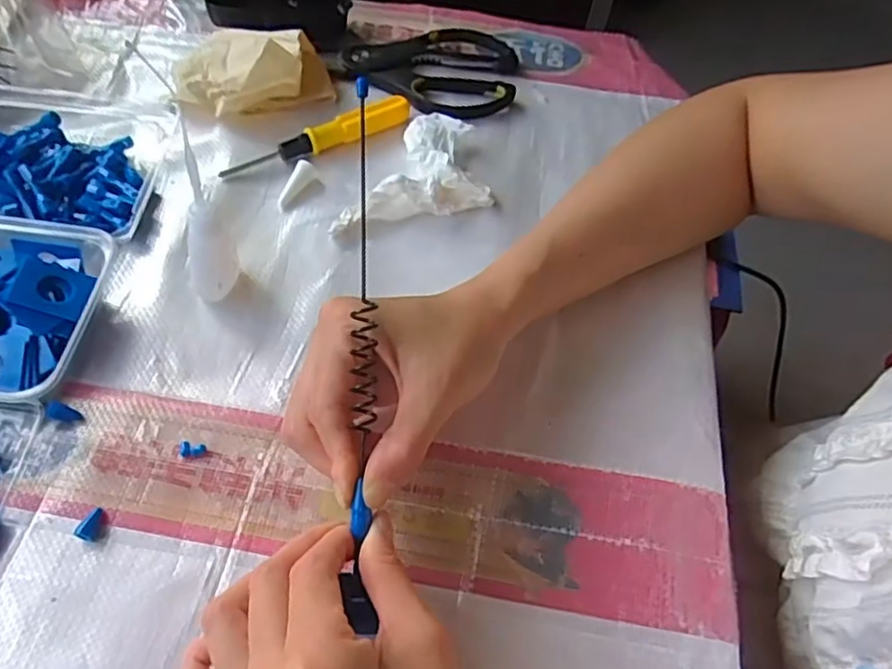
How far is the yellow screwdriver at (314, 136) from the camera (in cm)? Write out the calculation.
Edges: (218, 173), (409, 105)
True size across the view ≈ 14.1 cm
Apparent size = √((409 - 218)² + (173 - 105)²) = 203 px
Focal length ≈ 650 px
Depth = focal length · true size / apparent size = 650 · 14.1 / 203 = 45.1 cm
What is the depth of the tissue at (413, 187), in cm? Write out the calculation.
Edges: (329, 231), (495, 200)
True size across the view ≈ 11.3 cm
Apparent size = √((495 - 329)² + (231 - 200)²) = 169 px
Depth = focal length · true size / apparent size = 650 · 11.3 / 169 = 43.5 cm
